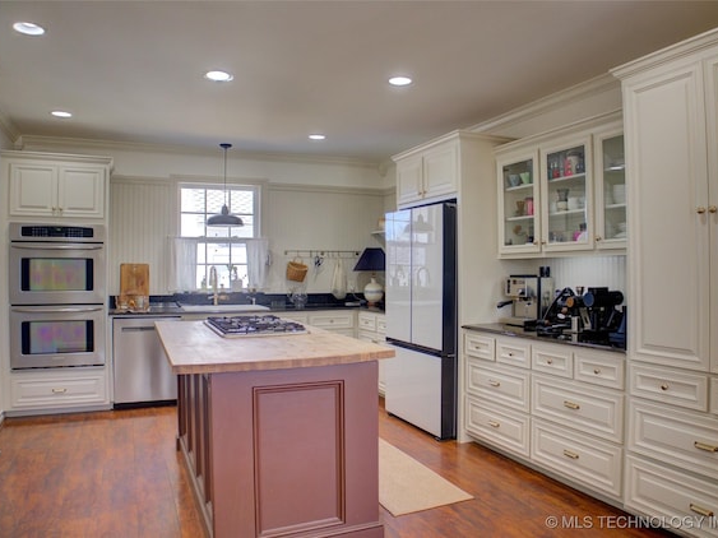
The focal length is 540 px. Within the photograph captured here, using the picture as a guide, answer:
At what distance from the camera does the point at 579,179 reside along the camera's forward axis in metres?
3.41

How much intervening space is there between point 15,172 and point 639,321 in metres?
4.92

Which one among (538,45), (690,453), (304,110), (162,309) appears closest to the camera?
(690,453)

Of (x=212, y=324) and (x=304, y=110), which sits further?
(x=304, y=110)

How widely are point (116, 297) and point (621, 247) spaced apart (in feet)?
15.0

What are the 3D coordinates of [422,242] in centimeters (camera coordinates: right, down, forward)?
(50, -21, 421)

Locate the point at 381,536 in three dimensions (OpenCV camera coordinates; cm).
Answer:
(11, 125, 250)

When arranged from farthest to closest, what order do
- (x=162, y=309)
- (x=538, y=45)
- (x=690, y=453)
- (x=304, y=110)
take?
(x=162, y=309), (x=304, y=110), (x=538, y=45), (x=690, y=453)

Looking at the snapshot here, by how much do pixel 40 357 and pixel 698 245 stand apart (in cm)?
498

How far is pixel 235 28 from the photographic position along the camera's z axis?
2.79 m

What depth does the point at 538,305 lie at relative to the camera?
3.79m

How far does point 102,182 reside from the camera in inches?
193

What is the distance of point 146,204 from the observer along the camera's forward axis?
18.3ft

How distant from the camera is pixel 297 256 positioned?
244 inches

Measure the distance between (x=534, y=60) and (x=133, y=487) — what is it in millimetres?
3496

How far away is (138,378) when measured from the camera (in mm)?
5022

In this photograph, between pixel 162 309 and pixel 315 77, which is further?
pixel 162 309

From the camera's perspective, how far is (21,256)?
15.3 feet

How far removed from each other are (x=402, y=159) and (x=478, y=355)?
1.86 m

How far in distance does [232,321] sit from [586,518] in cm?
230

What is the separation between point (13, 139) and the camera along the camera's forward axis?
4976 mm

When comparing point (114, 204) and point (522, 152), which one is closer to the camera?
point (522, 152)

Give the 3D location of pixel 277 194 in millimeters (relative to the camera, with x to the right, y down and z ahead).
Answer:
(-928, -849, 6108)
